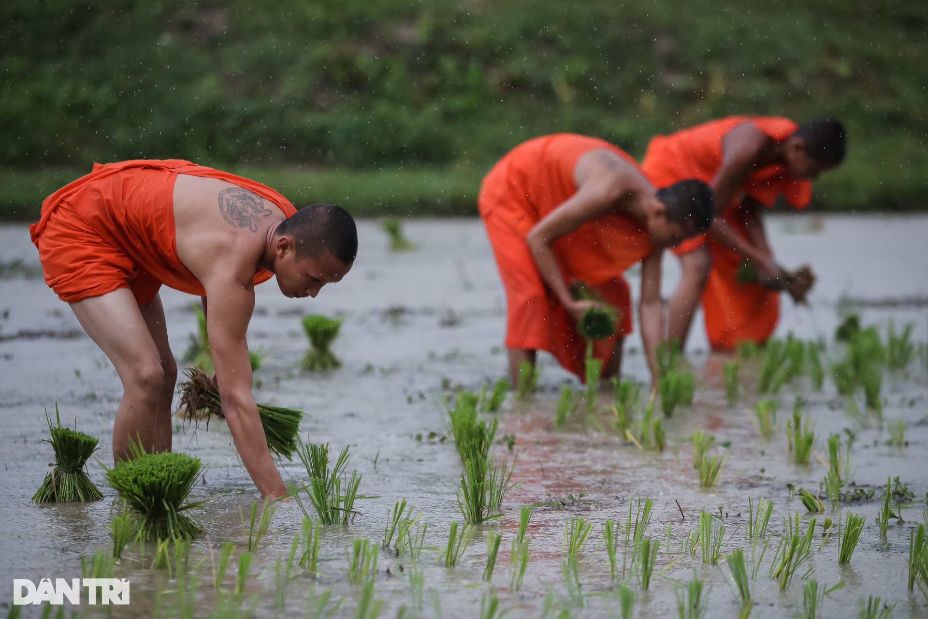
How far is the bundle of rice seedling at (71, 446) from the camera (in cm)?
668.7
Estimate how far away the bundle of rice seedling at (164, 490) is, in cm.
583.6
